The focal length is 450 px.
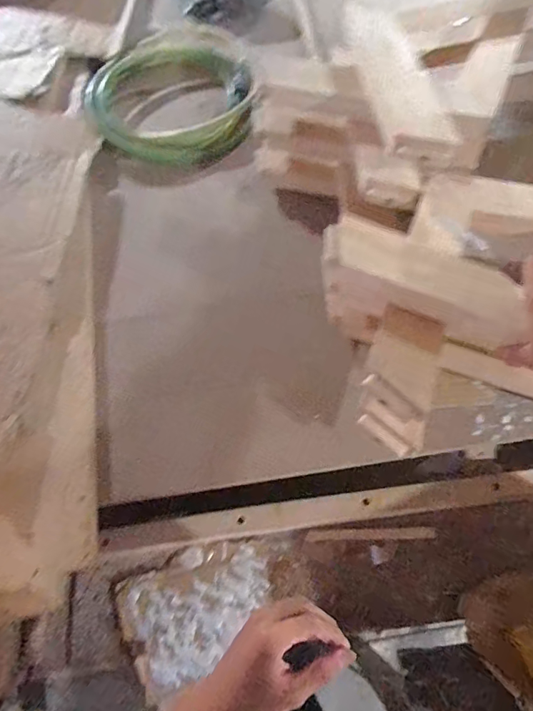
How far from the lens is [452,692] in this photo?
20.16 inches

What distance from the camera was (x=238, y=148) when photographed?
2.428 feet

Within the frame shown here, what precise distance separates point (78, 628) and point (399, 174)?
27.37 inches

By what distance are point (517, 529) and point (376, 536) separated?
0.569 ft

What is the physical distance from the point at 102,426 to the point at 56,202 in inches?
13.55

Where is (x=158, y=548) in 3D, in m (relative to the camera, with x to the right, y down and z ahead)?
(-0.143, 0.257, 0.598)

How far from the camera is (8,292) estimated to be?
57.2 cm

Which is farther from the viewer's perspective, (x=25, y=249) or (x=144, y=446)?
(x=25, y=249)

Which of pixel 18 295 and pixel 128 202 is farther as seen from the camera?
pixel 128 202

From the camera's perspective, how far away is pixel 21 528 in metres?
0.48

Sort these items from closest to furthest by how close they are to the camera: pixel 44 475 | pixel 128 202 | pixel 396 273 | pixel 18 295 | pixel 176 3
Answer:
pixel 396 273 → pixel 44 475 → pixel 18 295 → pixel 128 202 → pixel 176 3

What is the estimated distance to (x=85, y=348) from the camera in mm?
560

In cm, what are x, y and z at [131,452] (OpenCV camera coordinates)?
(-16.0, 11.5, 53.2)

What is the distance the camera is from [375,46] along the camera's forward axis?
568mm

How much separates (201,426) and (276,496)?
13.0 cm

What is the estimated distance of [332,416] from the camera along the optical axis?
53.5 centimetres

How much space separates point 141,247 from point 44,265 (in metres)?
0.14

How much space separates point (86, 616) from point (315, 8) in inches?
45.48

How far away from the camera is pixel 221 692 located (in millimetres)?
372

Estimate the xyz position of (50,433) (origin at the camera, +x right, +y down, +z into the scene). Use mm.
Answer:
(-248, 89, 515)

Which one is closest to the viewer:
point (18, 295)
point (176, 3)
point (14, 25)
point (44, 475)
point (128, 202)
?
point (44, 475)

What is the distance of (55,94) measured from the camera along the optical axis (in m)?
0.78
